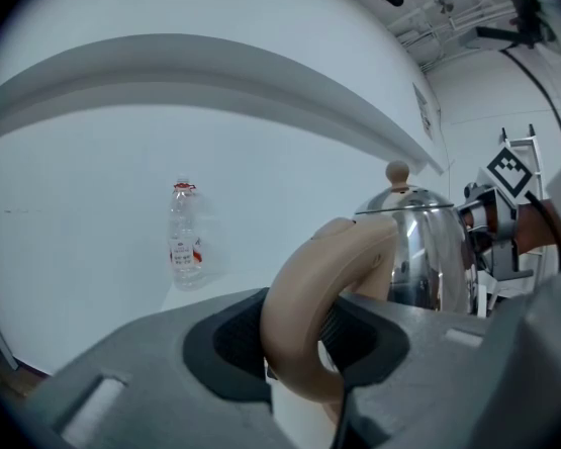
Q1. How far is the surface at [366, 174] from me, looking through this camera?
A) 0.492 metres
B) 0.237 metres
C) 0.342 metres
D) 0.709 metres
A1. D) 0.709 metres

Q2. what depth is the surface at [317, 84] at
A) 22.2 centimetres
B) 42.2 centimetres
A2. B) 42.2 centimetres

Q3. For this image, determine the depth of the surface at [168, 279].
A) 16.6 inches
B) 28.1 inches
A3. A) 16.6 inches

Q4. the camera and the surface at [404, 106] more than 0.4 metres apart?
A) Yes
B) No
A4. A) Yes

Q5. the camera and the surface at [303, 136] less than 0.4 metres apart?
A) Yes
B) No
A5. B) No

